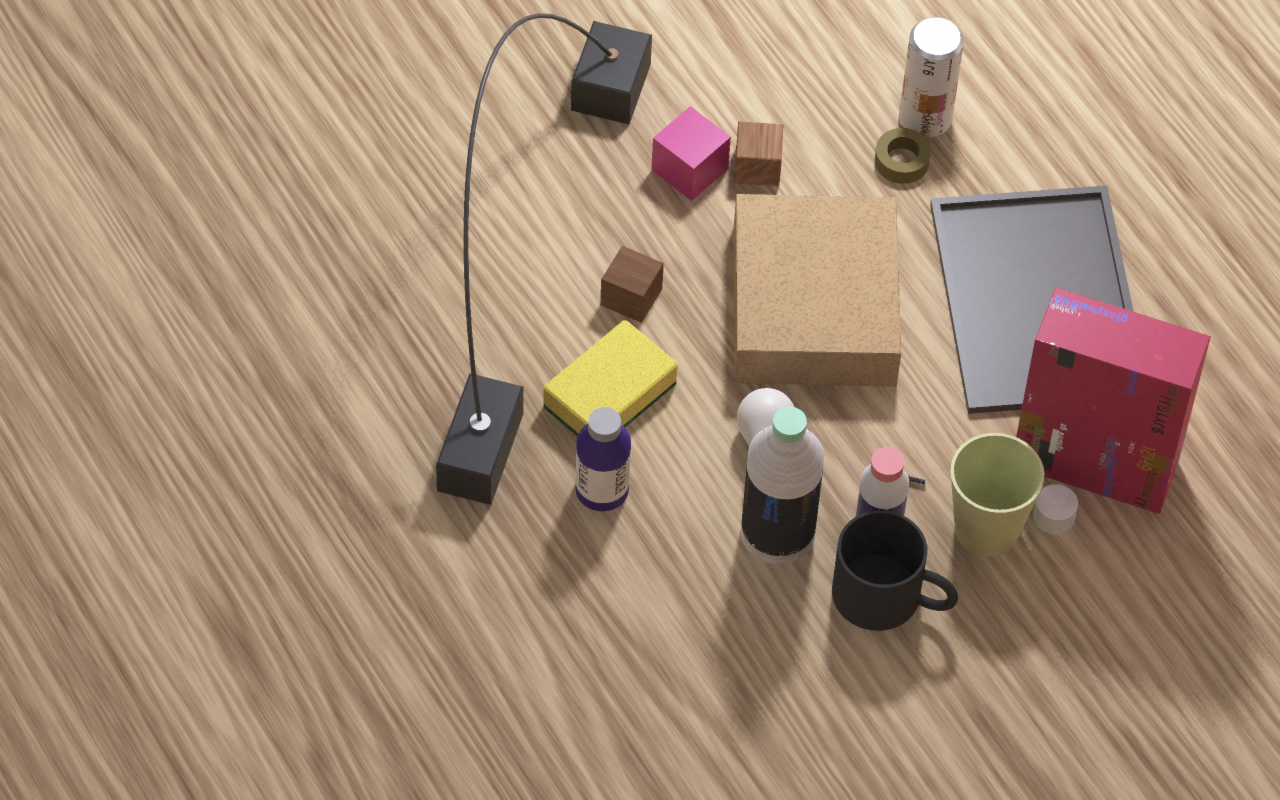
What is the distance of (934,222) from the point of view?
13.334 feet

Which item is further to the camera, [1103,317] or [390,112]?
[390,112]

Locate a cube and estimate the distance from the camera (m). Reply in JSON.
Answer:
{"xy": [631, 284], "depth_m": 3.967}

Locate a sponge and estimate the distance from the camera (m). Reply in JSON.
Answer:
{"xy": [611, 379], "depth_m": 3.918}

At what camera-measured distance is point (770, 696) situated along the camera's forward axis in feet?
12.397

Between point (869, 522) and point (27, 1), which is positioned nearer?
point (869, 522)

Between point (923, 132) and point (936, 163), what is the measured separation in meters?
0.034

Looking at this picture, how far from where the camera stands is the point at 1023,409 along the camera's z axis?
3.836 meters

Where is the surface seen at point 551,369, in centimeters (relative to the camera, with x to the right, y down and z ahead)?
(-8.4, -2.9, 396.5)

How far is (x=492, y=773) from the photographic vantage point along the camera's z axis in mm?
3728

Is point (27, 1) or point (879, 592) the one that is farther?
point (27, 1)

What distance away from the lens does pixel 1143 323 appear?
147.78 inches

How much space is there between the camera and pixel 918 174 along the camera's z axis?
4090 mm

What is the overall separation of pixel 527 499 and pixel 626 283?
0.239 metres

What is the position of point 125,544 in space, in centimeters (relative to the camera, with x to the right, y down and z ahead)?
(-47.6, 13.4, 384.7)

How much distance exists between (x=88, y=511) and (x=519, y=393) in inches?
16.36

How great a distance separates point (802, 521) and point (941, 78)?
50.8 cm

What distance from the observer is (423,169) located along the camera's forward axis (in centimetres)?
408.9

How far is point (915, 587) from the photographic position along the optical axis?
3.781 metres
